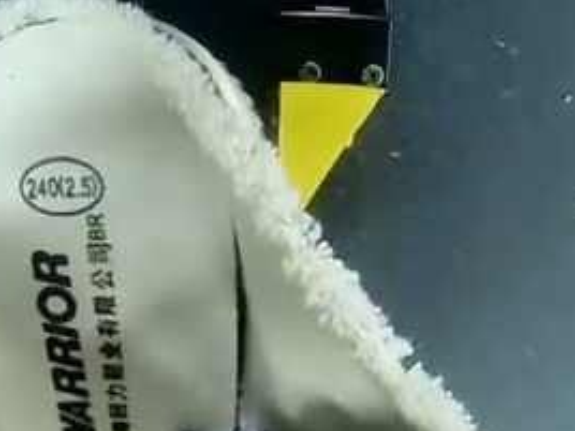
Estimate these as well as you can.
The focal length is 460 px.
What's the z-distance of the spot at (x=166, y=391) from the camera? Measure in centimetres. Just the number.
9.2

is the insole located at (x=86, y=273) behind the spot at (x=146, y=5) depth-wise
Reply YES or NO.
NO

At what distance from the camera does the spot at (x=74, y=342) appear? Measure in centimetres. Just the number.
8.6

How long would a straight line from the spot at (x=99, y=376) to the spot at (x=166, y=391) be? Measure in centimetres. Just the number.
1.5

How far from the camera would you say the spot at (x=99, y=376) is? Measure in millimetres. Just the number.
88

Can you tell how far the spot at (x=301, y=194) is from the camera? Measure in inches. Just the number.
3.7

